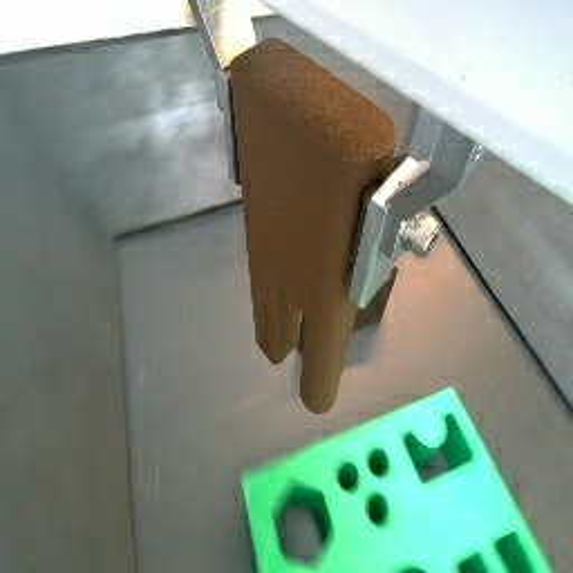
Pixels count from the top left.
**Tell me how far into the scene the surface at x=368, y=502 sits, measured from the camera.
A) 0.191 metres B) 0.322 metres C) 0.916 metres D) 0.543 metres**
B)

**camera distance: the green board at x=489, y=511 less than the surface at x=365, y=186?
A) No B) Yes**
A)

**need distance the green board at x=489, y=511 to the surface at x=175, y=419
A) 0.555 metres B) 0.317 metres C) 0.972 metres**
B)

